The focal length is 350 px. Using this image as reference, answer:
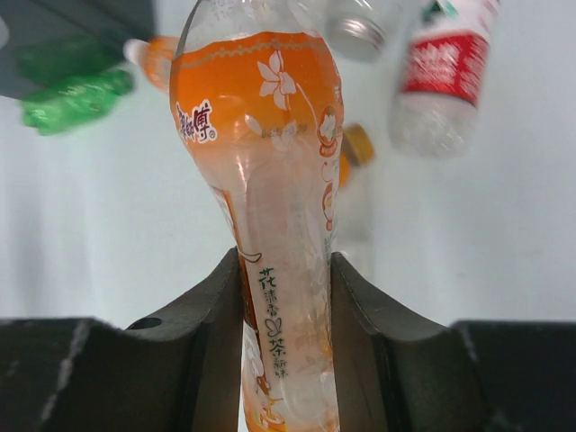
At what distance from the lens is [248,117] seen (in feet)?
0.312

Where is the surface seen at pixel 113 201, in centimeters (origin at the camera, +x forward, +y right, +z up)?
(48.4, -24.7, 2.4)

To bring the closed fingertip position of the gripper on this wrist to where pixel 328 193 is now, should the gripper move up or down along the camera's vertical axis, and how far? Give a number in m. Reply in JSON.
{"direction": "up", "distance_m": 0.025}

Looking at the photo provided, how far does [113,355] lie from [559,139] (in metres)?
0.356

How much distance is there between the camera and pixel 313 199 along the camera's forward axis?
0.354 feet

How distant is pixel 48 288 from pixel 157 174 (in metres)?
0.269

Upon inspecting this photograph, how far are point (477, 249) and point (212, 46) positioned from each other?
0.955 ft

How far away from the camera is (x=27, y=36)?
0.385 metres

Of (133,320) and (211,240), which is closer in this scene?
(211,240)

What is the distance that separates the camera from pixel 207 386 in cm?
7.0

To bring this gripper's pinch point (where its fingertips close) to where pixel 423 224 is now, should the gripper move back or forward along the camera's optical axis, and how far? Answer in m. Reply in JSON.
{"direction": "forward", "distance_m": 0.177}

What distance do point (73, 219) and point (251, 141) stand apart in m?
0.522

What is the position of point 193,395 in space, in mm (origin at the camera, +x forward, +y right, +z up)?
(63, -18, -32)

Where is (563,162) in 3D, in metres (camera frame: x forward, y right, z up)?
(0.287, 0.224, 0.046)

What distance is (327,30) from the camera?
323mm

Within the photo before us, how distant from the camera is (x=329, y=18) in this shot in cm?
31.6

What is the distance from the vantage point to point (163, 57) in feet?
1.245

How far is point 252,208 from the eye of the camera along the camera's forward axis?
0.103 meters

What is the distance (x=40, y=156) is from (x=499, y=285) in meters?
0.650

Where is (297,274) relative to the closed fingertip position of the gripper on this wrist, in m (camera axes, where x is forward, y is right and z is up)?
(-0.039, 0.003, -0.001)

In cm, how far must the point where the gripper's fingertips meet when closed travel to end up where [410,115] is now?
18.9

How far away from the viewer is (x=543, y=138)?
293 millimetres

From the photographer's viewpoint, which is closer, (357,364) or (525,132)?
(357,364)

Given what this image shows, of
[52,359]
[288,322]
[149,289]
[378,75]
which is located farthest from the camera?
[149,289]

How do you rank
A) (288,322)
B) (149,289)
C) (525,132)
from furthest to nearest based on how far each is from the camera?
(149,289) → (525,132) → (288,322)

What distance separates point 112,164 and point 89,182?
0.169ft

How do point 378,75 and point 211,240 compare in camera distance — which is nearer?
point 378,75
